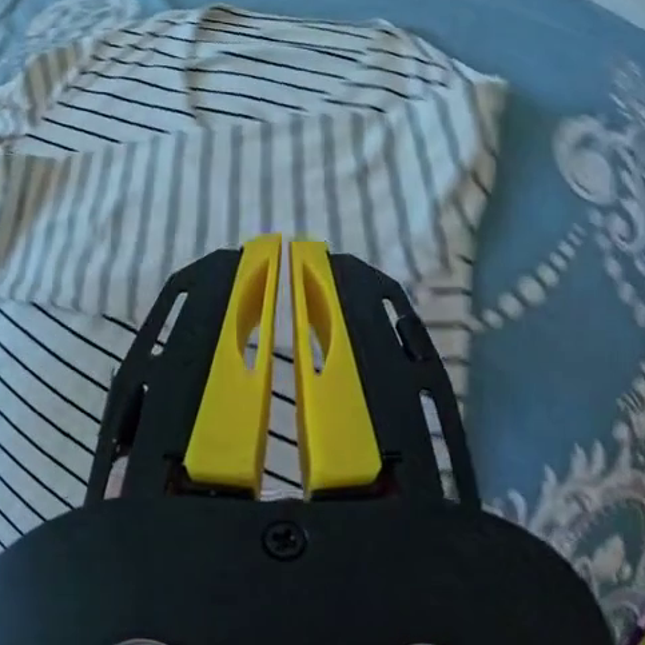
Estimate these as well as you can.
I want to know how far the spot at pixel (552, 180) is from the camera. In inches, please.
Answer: 14.5 in
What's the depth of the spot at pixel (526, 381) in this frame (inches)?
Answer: 12.8 in
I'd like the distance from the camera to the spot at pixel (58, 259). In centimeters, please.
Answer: 35.6 cm
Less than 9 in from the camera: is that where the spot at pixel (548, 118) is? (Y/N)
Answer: N
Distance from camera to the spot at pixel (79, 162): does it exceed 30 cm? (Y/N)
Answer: Y
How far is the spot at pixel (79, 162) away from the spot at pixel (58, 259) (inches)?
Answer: 5.3 in
